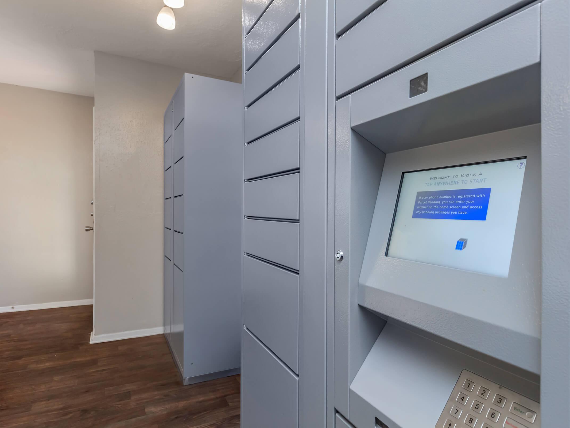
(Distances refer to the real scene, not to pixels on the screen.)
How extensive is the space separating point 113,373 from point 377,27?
2.77 m

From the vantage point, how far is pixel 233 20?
2.59 metres

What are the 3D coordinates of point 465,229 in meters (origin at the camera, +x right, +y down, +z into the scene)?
(0.31, 0.03, 0.58)

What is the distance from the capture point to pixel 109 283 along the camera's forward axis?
314cm

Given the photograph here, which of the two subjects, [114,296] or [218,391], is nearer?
[218,391]

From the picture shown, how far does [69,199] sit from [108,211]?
1504 millimetres

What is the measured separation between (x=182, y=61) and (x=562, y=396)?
360 centimetres

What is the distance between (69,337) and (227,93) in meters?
2.68

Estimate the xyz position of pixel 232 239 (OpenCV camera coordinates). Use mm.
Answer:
(-386, 189, 2498)

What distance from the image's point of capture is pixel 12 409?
2.03 metres

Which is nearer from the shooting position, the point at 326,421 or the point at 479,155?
the point at 479,155

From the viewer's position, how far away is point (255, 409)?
1242mm

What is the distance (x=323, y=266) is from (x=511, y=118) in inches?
19.4

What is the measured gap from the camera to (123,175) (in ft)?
10.5

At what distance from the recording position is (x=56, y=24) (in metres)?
2.65

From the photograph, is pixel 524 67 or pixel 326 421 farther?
pixel 326 421

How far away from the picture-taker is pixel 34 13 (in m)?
2.50

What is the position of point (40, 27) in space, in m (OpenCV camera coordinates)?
(-1.93, -1.48, 2.70)

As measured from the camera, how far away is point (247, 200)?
134 centimetres

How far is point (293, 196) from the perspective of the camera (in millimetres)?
993

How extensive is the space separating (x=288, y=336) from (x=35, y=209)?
4300 mm

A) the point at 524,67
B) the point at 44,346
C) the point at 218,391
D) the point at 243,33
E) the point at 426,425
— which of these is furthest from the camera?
the point at 44,346

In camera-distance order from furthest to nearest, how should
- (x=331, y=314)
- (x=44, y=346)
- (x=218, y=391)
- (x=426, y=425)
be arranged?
1. (x=44, y=346)
2. (x=218, y=391)
3. (x=331, y=314)
4. (x=426, y=425)
